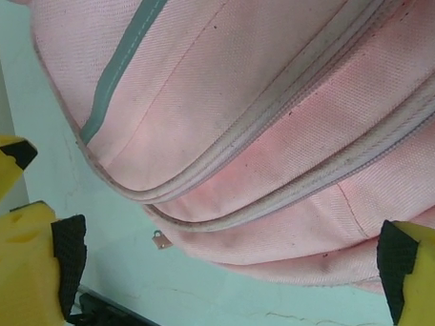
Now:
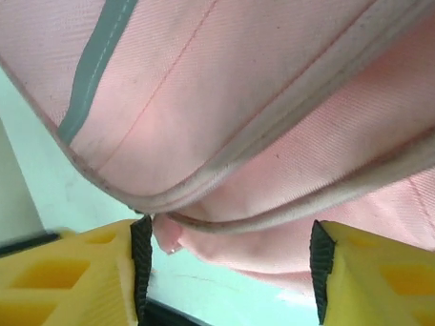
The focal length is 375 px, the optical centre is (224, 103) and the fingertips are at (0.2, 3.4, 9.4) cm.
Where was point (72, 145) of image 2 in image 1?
[89, 145]
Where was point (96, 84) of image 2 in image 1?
[110, 98]
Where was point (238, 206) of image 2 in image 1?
[214, 207]
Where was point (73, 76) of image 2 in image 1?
[95, 90]
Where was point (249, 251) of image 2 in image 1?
[223, 246]
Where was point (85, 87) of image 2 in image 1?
[102, 99]
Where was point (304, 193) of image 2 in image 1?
[262, 195]
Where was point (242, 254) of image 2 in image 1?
[218, 248]
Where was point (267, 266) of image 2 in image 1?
[239, 259]
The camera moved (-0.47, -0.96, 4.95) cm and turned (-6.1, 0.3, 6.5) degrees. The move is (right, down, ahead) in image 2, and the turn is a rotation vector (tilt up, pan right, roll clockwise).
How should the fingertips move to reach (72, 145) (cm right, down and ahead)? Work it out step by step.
Same point in image 1: (89, 145)
Lens distortion: small
Corrected for the turn = (89, 145) rotated by (6.1, -0.3, -6.5) degrees = (91, 120)
Shift in y = 120 - 145 = -25 px
Pixels from centre = 120 - 103 = 17 px
Depth = (focal length * move down - pixels from centre * move ahead) / shift = (375 * (-0.96) - 17 * 4.95) / (-25) = (-360 - 84.15) / (-25) = -444.15 / (-25) = 17.8 cm
Right of the camera = (x - centre x) * depth / focal length = (72 - 224) * 17.8 / 375 = -7.2 cm
Down from the camera = (y - centre y) * depth / focal length = (145 - 103) * 17.8 / 375 = 2.0 cm
From the fingertips = (right, down, depth) - fingertips = (-7.2, 2.0, 17.8) - (0.2, 3.4, 9.4) = (-7.4, -1.4, 8.4) cm
Would closing now pinch that exact spot? no
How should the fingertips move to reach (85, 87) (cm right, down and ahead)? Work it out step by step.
Same point in image 1: (102, 99)
Lens distortion: small
Corrected for the turn = (102, 99) rotated by (6.1, -0.3, -6.5) degrees = (97, 73)
Shift in y = 73 - 87 = -14 px
Pixels from centre = 73 - 103 = -30 px
Depth = (focal length * move down - pixels from centre * move ahead) / shift = (375 * (-0.96) - (-30) * 4.95) / (-14) = (-360 - (-148.5)) / (-14) = -211.5 / (-14) = 15.1 cm
Right of the camera = (x - centre x) * depth / focal length = (85 - 224) * 15.1 / 375 = -5.6 cm
Down from the camera = (y - centre y) * depth / focal length = (87 - 103) * 15.1 / 375 = -0.6 cm
From the fingertips = (right, down, depth) - fingertips = (-5.6, -0.6, 15.1) - (0.2, 3.4, 9.4) = (-5.8, -4.0, 5.7) cm
Would closing now pinch that exact spot? no
